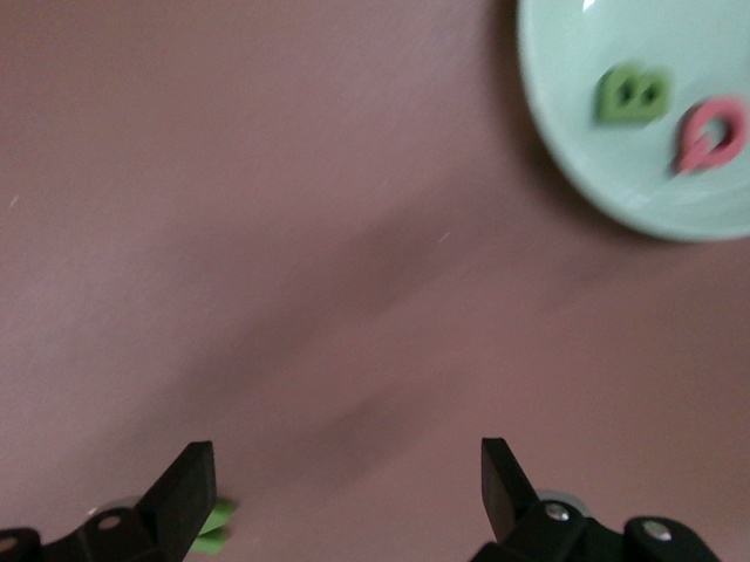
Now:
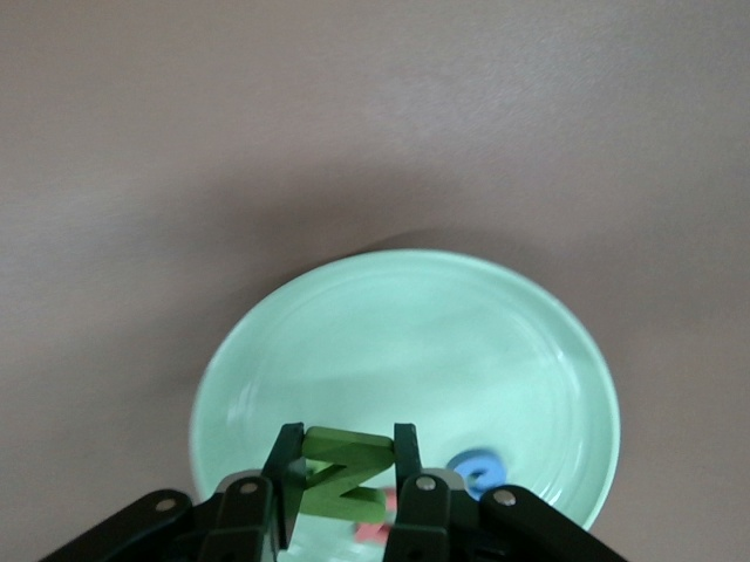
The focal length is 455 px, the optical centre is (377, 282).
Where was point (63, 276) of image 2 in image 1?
out of view
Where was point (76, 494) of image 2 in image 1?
[368, 227]
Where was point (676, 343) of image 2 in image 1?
out of view
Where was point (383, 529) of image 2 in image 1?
[706, 150]
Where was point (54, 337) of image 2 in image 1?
[318, 29]
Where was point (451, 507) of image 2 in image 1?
on the gripper
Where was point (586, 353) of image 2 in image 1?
out of view
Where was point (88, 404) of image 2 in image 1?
[365, 105]
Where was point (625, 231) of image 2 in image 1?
out of view
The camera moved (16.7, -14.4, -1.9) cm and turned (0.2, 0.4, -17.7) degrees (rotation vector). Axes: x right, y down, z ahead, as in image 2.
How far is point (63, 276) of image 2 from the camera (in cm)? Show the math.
In image 1: out of view, so can't triangulate
Depth by eye: about 21.4 cm
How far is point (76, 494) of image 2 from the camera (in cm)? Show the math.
In image 1: (368, 227)
Lens distortion: small
Corrected for the turn = (368, 227) rotated by (-0.2, -0.4, 17.7) degrees = (382, 228)
Shift in x = 382 - 76 = 306 px
Pixels from centre = 382 - 377 = 5 px
Depth = (focal length * move right - pixels from centre * move ahead) / shift = (455 * 16.7 - 5 * (-1.9)) / 306 = (7598.5 - (-9.5)) / 306 = 7608 / 306 = 24.9 cm
